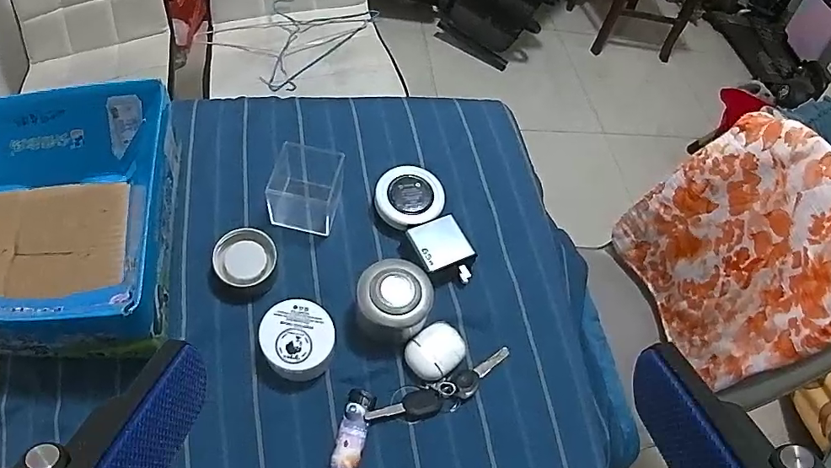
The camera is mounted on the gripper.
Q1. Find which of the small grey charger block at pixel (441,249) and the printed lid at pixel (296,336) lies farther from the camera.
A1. small grey charger block

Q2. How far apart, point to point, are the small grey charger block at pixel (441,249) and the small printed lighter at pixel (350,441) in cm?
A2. 20.8

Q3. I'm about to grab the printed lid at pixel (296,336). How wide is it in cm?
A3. 6.9

